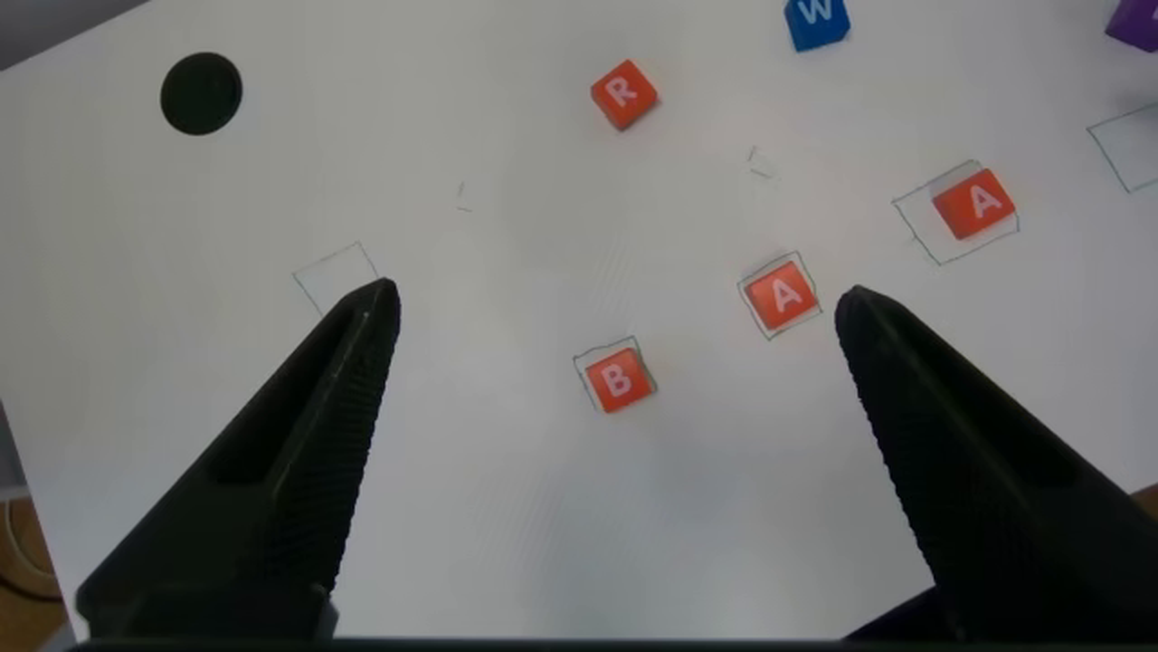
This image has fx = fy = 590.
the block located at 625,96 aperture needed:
3.3 centimeters
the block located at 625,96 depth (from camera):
35.5 centimeters
